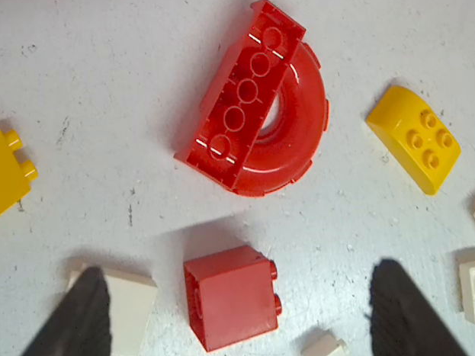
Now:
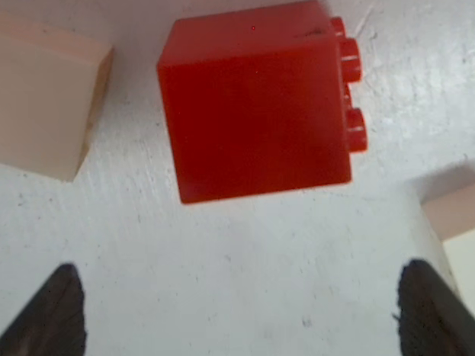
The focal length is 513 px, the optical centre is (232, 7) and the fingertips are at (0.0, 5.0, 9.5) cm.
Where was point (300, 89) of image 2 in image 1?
[253, 284]
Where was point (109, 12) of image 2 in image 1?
[150, 259]
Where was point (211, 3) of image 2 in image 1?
[202, 249]
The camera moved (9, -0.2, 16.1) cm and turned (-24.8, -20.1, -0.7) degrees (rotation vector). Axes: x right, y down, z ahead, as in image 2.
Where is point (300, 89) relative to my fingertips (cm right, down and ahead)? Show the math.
In image 1: (253, 284)
Lens distortion: small
With the camera's turn undone = (253, 284) rotated by (24.8, 20.1, 0.7) degrees = (430, 48)
Disparity in x = 430 - 300 = 130 px
Pixels from centre = 430 - 232 = 198 px
Depth = (focal length · move right - pixels from centre · move ahead) / disparity = (513 · 9 - 198 · 16.1) / 130 = (4617 - 3187.8) / 130 = 1429.2 / 130 = 11.0 cm
Right of the camera ≈ 1.4 cm
Down from the camera ≈ 1.6 cm
From the fingertips = (right, down, depth) - fingertips = (1.4, 1.6, 11.0) - (0.0, 5.0, 9.5) = (1.4, -3.4, 1.5) cm
Between the fingers? no
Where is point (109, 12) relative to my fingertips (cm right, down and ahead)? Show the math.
In image 1: (150, 259)
Lens distortion: small
With the camera's turn undone = (150, 259) rotated by (24.8, 20.1, 0.7) degrees = (332, 18)
Disparity in x = 332 - 109 = 223 px
Pixels from centre = 332 - 232 = 100 px
Depth = (focal length · move right - pixels from centre · move ahead) / disparity = (513 · 9 - 100 · 16.1) / 223 = (4617 - 1610) / 223 = 3007 / 223 = 13.5 cm
Right of the camera = (x - centre x) · depth / focal length = (109 - 232) · 13.5 / 513 = -3.2 cm
Down from the camera = (y - centre y) · depth / focal length = (12 - 7) · 13.5 / 513 = 0.1 cm
From the fingertips = (right, down, depth) - fingertips = (-3.2, 0.1, 13.5) - (0.0, 5.0, 9.5) = (-3.2, -4.9, 4.0) cm
Between the fingers? no
